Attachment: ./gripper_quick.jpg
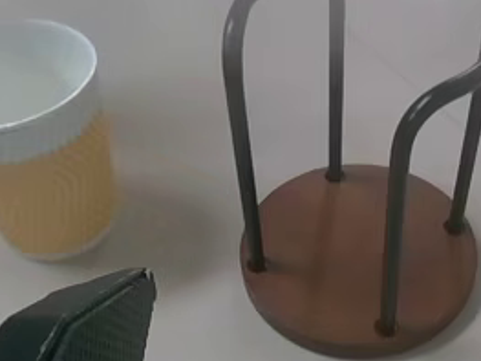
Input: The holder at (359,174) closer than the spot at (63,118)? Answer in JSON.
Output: {"answer": false}
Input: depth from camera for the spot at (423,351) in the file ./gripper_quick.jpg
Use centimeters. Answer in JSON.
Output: {"answer_cm": 27.9}
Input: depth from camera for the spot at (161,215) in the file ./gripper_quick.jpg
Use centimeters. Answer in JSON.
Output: {"answer_cm": 35.0}
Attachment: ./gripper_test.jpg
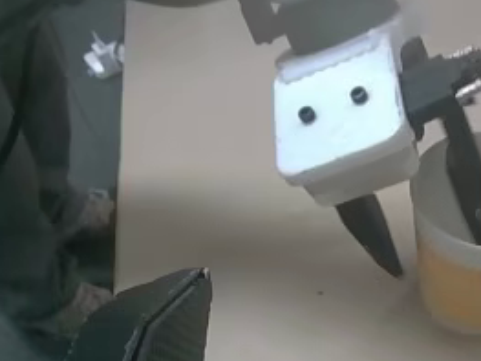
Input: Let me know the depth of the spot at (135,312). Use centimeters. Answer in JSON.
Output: {"answer_cm": 8.2}
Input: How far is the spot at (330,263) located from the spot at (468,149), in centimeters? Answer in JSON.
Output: {"answer_cm": 12.4}
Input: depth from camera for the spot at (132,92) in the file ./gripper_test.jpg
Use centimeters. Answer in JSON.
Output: {"answer_cm": 53.8}
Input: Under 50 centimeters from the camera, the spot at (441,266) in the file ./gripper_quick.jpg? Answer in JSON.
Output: {"answer": true}
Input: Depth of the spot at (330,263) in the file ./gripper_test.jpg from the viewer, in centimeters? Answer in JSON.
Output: {"answer_cm": 40.6}
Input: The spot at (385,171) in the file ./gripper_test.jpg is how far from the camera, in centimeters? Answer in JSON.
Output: {"answer_cm": 24.9}
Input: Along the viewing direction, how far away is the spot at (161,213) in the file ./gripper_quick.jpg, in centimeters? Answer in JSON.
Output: {"answer_cm": 35.1}
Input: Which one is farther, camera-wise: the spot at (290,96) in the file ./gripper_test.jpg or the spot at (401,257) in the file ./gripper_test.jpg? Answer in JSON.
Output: {"answer": "spot at (401,257) in the file ./gripper_test.jpg"}
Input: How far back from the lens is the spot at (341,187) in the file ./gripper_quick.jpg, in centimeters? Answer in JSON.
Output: {"answer_cm": 34.3}
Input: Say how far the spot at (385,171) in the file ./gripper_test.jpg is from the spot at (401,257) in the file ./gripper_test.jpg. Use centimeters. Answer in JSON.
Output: {"answer_cm": 16.5}
